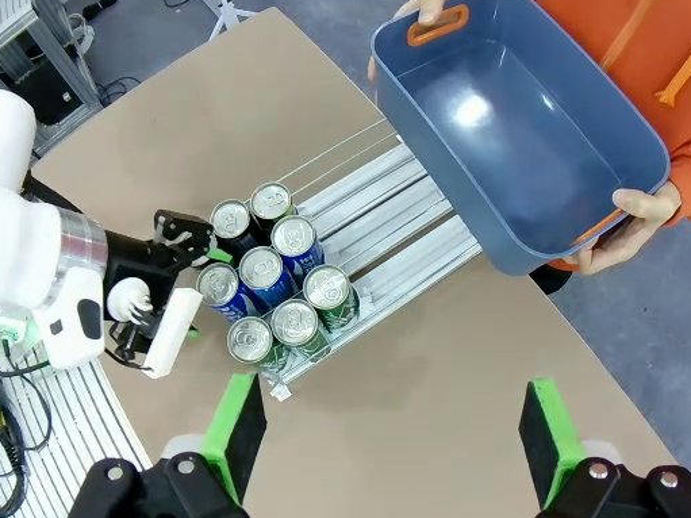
(1) For my lab report, what is the width of the green can near (x=296, y=329)?
A. 22 cm
B. 10 cm
C. 5 cm
D. 2 cm
Solution: C. 5 cm
(2) How far away from the viewer does the blue can near (x=264, y=273) sit?
A. 26 cm
B. 113 cm
C. 237 cm
D. 54 cm
Solution: D. 54 cm
